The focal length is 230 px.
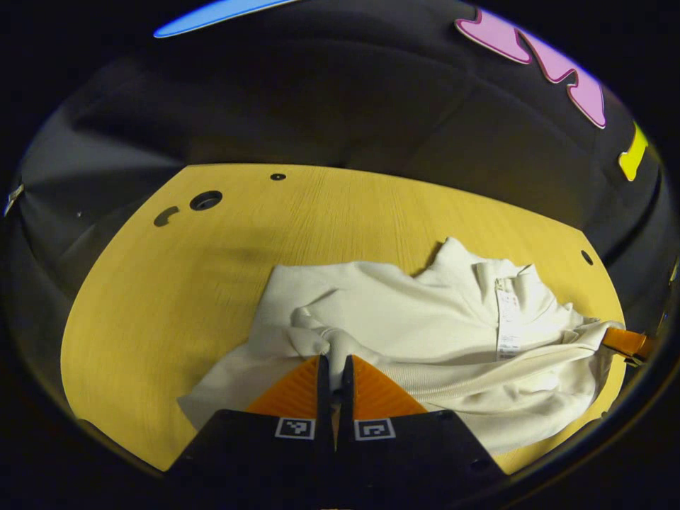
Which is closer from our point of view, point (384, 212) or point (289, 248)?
point (289, 248)

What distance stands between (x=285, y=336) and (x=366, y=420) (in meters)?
0.099

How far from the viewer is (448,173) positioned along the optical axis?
1.135ft

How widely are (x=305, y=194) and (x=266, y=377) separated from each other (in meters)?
0.265

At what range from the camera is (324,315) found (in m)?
0.167

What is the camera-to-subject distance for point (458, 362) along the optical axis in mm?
155

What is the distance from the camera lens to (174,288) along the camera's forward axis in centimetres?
18.5

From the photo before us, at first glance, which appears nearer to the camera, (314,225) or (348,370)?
(348,370)

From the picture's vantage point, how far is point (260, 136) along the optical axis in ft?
0.994

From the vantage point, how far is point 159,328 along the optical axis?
153mm

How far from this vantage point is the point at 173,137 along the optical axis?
0.873ft

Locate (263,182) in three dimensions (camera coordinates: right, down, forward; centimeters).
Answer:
(-11.8, -12.9, 32.4)

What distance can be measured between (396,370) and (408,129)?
1.107ft

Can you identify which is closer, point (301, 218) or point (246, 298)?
point (246, 298)

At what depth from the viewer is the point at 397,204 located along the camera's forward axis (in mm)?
319

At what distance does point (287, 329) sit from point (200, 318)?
89 mm

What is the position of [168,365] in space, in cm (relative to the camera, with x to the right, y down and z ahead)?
(-14.9, 10.8, 13.1)

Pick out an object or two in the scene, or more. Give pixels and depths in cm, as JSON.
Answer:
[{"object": "garment", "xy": [424, 333], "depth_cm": 17.3}, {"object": "desk", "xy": [184, 298], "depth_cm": 18.0}]
